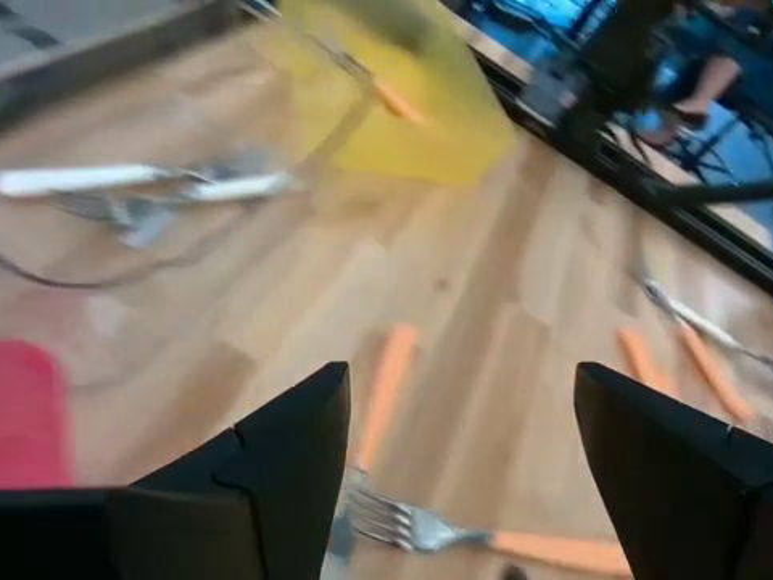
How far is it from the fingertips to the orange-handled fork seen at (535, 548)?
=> 25.2 cm
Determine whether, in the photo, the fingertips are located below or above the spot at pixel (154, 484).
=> above
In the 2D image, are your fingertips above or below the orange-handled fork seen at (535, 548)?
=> above
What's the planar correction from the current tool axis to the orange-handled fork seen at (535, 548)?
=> 6.2 cm right; 19.6 cm down
